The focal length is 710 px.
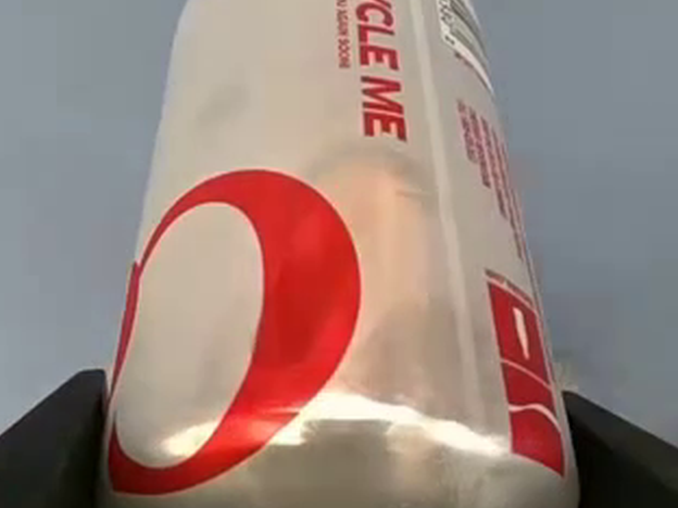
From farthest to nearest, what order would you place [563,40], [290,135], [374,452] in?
1. [563,40]
2. [290,135]
3. [374,452]

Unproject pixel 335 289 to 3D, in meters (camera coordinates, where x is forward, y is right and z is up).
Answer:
(0.083, -0.001, -0.004)

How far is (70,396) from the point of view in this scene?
94 millimetres

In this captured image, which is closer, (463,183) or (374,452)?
(374,452)

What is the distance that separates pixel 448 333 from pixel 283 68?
46 mm

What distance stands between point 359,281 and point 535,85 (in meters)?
0.131

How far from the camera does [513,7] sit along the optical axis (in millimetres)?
189

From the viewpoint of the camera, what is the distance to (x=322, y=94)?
10.0 cm

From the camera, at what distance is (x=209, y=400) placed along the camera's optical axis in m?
0.078

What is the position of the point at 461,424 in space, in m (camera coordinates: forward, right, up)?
(0.078, 0.013, -0.019)

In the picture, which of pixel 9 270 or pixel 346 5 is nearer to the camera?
pixel 346 5

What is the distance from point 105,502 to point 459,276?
5.2cm

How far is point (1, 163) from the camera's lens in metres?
0.215

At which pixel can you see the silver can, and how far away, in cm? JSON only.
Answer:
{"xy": [329, 302], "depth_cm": 8.2}

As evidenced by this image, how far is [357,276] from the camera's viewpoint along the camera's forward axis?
8.4 cm

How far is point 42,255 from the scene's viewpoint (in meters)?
0.226

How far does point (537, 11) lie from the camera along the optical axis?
18.9 centimetres
